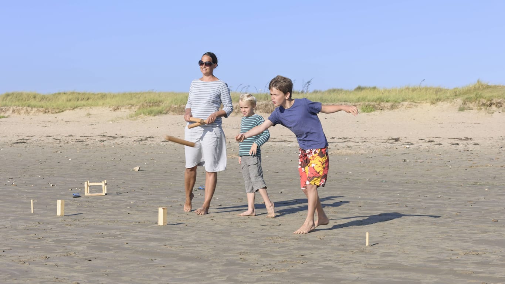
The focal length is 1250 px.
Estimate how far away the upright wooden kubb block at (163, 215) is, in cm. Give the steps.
Edges: (162, 207), (162, 225)
Real span ~ 18.8 cm
Span in pixels = 225 - 207 = 18 px
Depth = focal length * real span / span in pixels = 1250 * 18.8 / 18 = 1305.6 cm
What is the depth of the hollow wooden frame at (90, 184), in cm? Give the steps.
Edges: (84, 188), (106, 188)
Real span ~ 31.4 cm
Span in pixels = 106 - 84 = 22 px
Depth = focal length * real span / span in pixels = 1250 * 31.4 / 22 = 1784.1 cm
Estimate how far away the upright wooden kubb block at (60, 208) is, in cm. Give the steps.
Edges: (60, 199), (60, 216)
Real span ~ 18.5 cm
Span in pixels = 216 - 199 = 17 px
Depth = focal length * real span / span in pixels = 1250 * 18.5 / 17 = 1360.3 cm
